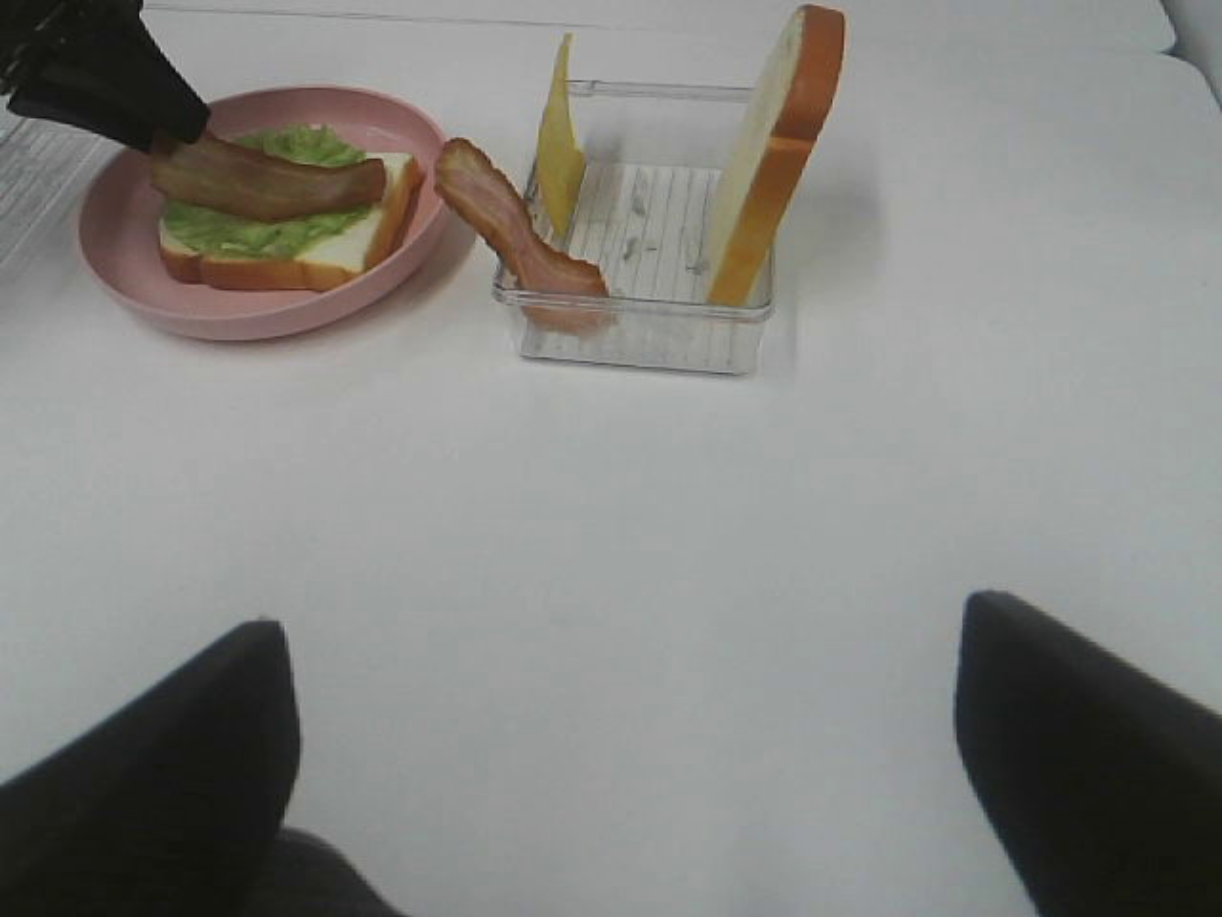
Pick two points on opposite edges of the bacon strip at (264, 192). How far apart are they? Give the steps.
Actual span ≈ 3.3 cm
Edges: (260, 218), (270, 155)
Apparent span = √((270 - 260)² + (218 - 155)²) = 64 px
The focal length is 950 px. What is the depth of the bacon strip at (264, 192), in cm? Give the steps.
Distance = focal length · actual span / apparent span = 950 · 3.3 / 64 = 49.0 cm
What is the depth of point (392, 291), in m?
0.52
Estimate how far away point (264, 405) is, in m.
0.47
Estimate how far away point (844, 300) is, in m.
0.50
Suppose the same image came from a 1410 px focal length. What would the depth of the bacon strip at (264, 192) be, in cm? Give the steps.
Distance = focal length · actual span / apparent span = 1410 · 3.3 / 64 = 72.7 cm
